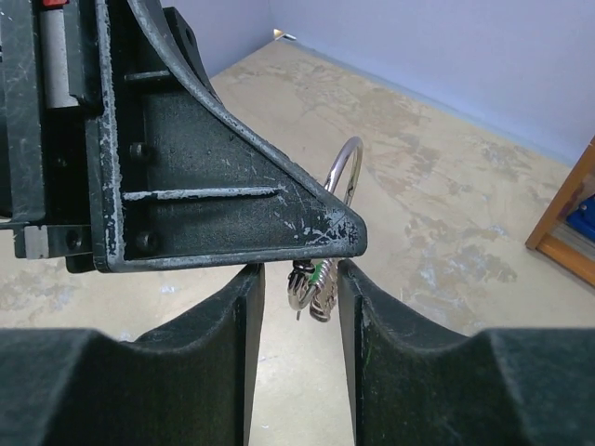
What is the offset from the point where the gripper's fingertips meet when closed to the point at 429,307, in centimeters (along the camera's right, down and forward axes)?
(13.1, 6.6, 22.5)

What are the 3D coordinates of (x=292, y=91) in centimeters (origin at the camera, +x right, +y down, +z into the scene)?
(-1.9, -23.4, 62.5)

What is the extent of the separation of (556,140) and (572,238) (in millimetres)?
164

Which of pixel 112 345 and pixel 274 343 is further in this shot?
pixel 274 343

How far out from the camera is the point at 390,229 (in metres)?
0.436

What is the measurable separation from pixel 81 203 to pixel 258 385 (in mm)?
288

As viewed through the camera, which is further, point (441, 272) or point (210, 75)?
point (210, 75)

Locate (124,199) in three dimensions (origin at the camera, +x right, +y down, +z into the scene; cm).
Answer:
(-5.6, -0.9, 11.3)

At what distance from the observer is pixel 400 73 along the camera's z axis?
0.603 m

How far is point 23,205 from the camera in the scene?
104 mm

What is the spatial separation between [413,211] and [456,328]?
5.87 inches

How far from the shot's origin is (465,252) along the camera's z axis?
0.405 m

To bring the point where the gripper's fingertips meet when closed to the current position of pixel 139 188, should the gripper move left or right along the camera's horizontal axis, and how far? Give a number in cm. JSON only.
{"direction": "left", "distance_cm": 5.4}

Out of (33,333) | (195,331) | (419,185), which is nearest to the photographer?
(33,333)

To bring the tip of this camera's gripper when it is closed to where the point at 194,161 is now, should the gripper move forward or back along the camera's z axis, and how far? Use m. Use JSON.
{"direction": "back", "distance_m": 0.025}

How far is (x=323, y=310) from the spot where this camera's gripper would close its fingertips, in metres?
0.066

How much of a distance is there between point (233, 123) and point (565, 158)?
0.511m

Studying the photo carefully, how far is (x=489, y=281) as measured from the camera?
0.382m

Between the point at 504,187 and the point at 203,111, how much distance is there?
16.98 inches

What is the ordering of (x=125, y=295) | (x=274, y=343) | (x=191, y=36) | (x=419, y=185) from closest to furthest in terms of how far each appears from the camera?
(x=191, y=36), (x=274, y=343), (x=125, y=295), (x=419, y=185)

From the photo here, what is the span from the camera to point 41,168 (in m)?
0.104

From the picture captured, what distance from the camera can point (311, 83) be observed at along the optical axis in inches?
24.91

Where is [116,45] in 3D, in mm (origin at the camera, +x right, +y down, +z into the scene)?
(-59, -57, 114)

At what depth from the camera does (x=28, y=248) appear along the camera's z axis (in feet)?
0.326

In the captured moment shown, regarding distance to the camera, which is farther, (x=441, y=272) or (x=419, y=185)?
(x=419, y=185)

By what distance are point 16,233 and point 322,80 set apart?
0.602 metres

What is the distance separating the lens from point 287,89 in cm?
63.1
